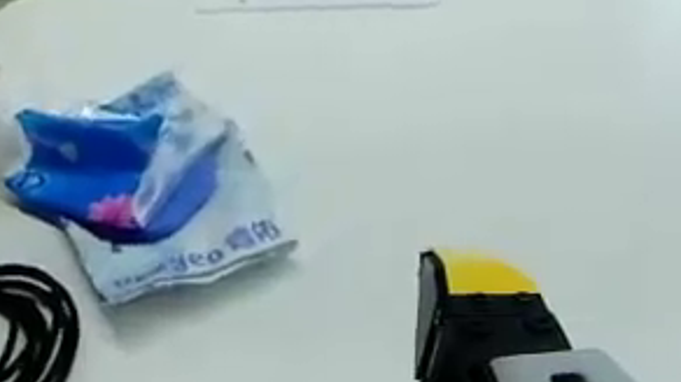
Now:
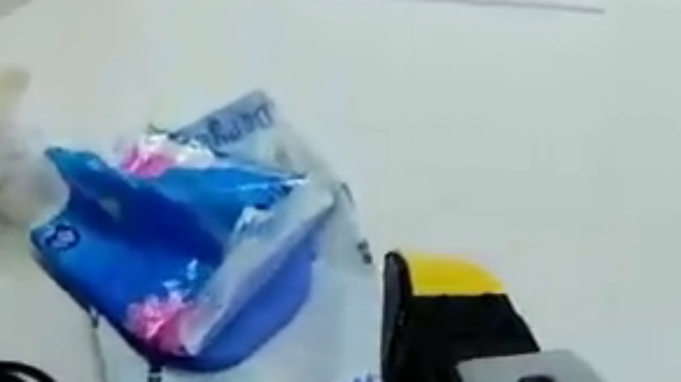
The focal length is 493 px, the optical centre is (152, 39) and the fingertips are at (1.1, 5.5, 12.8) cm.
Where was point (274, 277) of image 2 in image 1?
[190, 172]
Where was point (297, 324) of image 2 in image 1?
[209, 202]
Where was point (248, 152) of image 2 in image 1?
[162, 112]
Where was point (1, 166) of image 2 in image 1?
out of view
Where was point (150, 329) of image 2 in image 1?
[109, 214]
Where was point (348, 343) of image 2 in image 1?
[245, 206]
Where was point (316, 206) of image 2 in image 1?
[214, 132]
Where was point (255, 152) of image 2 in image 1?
[167, 112]
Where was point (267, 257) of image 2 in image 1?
[183, 161]
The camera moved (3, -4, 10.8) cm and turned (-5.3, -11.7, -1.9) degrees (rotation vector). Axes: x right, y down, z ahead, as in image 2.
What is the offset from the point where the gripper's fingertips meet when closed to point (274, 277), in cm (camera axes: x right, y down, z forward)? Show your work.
In image 1: (190, 172)
Lens distortion: too large to triangulate
Depth ≈ 18.8 cm
Right of the camera ≈ 5.2 cm
Down from the camera ≈ 10.2 cm
From the fingertips = (right, down, depth) - fingertips = (5.2, 10.2, 18.8) - (1.1, 5.5, 12.8) = (4.1, 4.7, 6.0) cm
Between the fingers? no
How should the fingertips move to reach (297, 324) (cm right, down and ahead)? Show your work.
In image 1: (209, 202)
Lens distortion: too large to triangulate
Depth ≈ 16.4 cm
Right of the camera ≈ 5.7 cm
Down from the camera ≈ 11.2 cm
From the fingertips = (right, down, depth) - fingertips = (5.7, 11.2, 16.4) - (1.1, 5.5, 12.8) = (4.6, 5.7, 3.6) cm
Between the fingers? no
